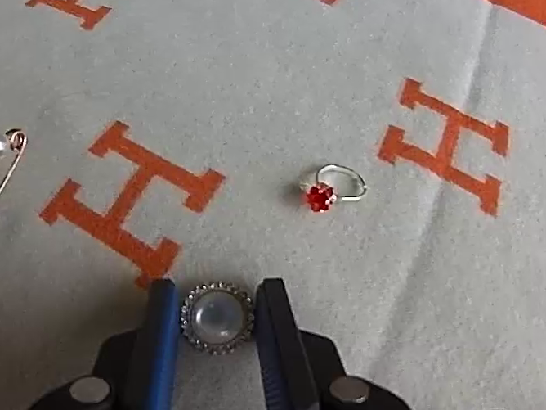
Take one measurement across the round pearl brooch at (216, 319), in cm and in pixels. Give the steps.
Physical size ≈ 1.9 cm
Edge pixels: (214, 283), (219, 353)
Size in pixels = √((219 − 214)² + (353 − 283)²) = 70 px
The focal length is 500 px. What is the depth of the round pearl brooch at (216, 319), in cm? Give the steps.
Distance = focal length × physical size / size in pixels = 500 × 1.9 / 70 = 13.6 cm
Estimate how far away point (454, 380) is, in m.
0.12
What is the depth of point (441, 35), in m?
0.20
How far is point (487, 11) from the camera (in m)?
0.21
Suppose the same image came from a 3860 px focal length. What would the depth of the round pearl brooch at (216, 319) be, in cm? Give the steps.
Distance = focal length × physical size / size in pixels = 3860 × 1.9 / 70 = 104.8 cm
